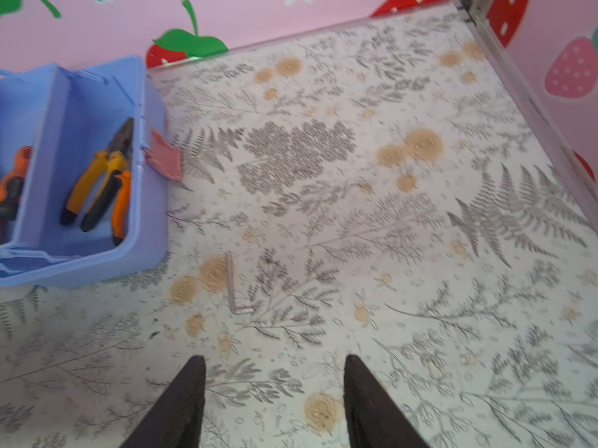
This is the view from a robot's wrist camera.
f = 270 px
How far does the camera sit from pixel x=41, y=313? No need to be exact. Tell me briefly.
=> Close to 29 centimeters.
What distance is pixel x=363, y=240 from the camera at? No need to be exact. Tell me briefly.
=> Estimated at 30 centimeters.
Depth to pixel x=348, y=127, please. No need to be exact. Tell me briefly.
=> 35 centimeters or so.
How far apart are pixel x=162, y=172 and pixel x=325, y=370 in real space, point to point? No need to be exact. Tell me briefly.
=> I get 27 centimeters.
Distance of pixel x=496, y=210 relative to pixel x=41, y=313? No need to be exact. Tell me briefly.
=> I'd say 52 centimeters.
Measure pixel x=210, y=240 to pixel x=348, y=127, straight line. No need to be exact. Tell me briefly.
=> It comes to 22 centimeters.
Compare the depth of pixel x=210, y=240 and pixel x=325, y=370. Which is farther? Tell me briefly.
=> It would be pixel x=210, y=240.
